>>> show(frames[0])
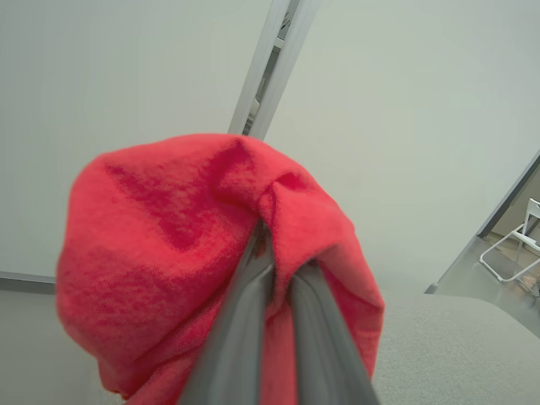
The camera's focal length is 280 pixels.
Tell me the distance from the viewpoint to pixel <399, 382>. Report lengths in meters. 0.382 meters
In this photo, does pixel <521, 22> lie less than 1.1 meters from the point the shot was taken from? Yes
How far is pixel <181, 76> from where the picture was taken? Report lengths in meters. 0.541 meters
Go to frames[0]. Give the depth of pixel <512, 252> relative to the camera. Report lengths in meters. 2.778 meters
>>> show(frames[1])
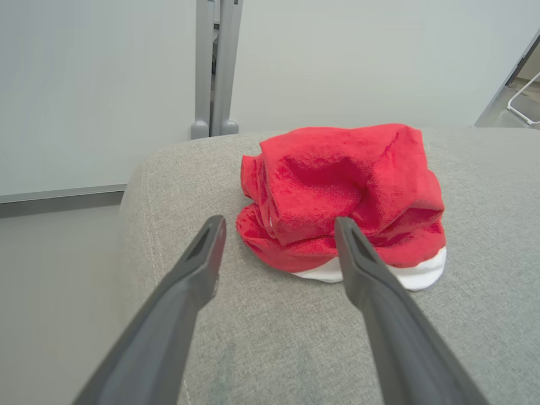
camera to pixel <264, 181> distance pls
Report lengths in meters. 0.183 meters
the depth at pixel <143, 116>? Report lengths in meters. 0.566 meters
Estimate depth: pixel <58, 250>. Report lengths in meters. 0.569 meters
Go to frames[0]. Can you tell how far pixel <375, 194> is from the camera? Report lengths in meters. 0.824 meters
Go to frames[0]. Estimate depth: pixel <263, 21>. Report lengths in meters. 0.535 meters
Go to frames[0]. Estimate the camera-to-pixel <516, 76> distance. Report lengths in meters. 0.756 meters
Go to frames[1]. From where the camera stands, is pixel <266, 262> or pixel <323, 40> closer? Pixel <266, 262>
